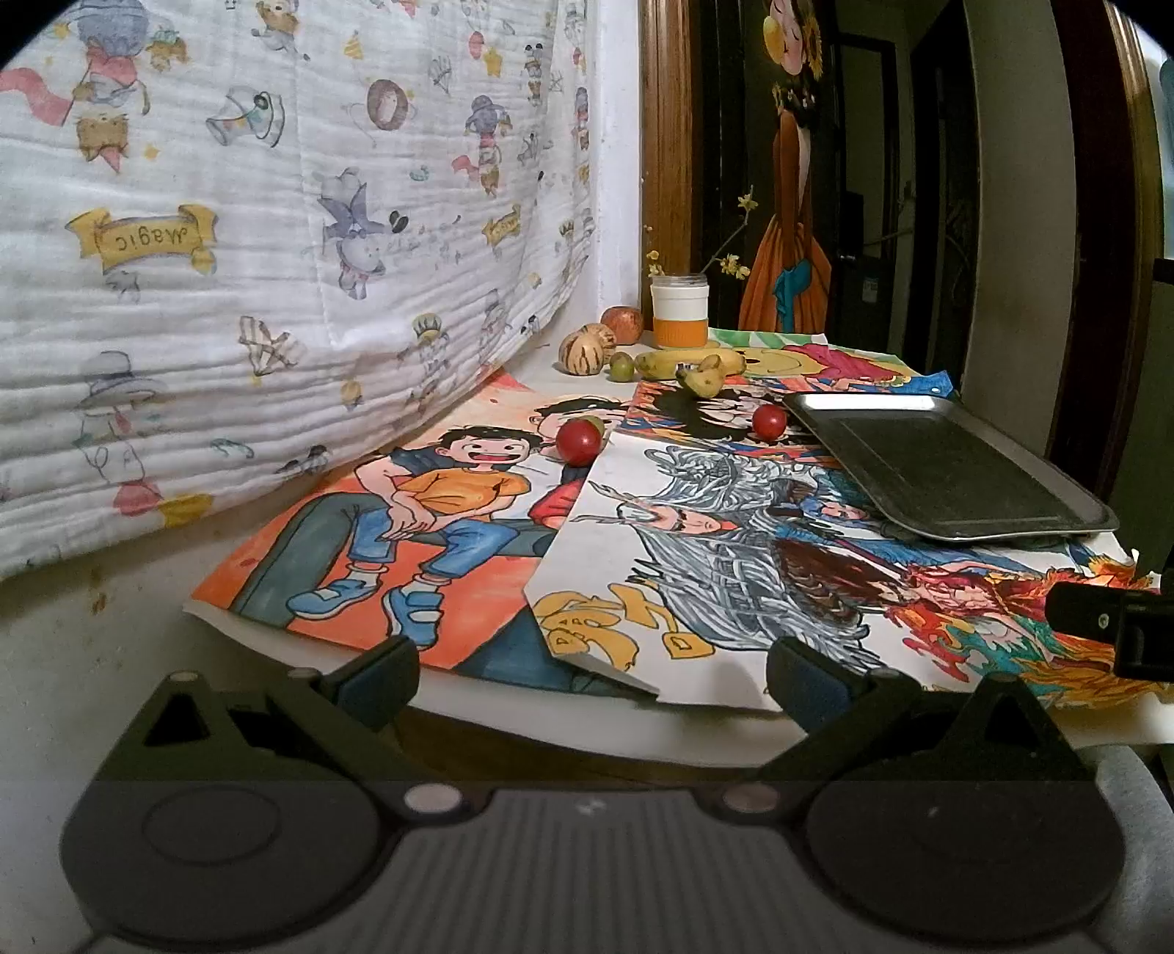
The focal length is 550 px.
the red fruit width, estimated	3 cm
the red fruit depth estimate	35 cm
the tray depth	30 cm
